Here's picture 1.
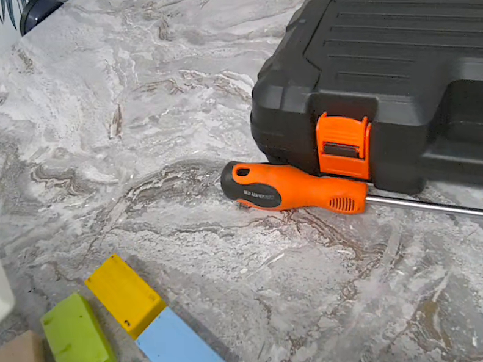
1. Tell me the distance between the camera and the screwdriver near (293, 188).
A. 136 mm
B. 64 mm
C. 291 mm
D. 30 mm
C. 291 mm
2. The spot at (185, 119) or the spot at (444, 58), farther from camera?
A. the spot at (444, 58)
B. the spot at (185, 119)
B. the spot at (185, 119)
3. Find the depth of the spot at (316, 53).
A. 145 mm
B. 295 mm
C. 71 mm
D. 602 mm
B. 295 mm
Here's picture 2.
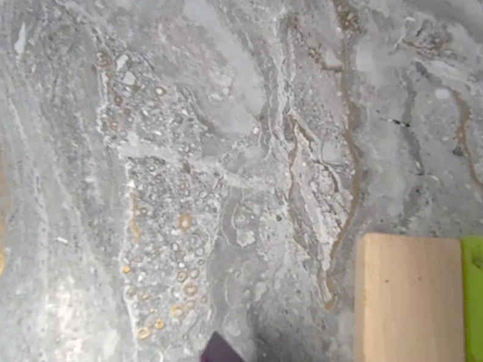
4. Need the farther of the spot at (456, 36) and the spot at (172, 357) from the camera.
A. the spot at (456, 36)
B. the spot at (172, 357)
A. the spot at (456, 36)
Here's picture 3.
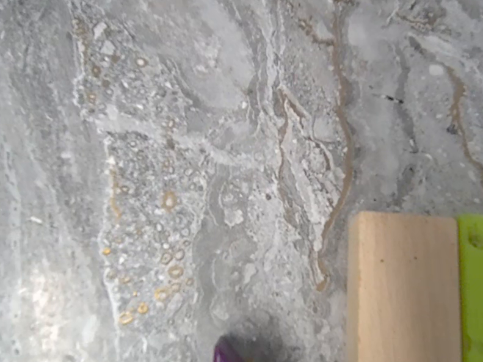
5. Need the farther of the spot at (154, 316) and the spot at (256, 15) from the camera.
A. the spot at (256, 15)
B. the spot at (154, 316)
A. the spot at (256, 15)
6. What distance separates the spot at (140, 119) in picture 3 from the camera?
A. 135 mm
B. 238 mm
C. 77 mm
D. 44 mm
A. 135 mm
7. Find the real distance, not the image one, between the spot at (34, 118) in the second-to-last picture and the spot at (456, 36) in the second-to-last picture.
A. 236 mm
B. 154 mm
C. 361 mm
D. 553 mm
B. 154 mm
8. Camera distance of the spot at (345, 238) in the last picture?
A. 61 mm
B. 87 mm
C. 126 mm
C. 126 mm
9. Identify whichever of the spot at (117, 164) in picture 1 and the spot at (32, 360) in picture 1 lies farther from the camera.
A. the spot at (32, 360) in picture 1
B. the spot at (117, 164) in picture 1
B. the spot at (117, 164) in picture 1
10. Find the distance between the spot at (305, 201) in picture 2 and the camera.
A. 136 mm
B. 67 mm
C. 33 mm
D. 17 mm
A. 136 mm
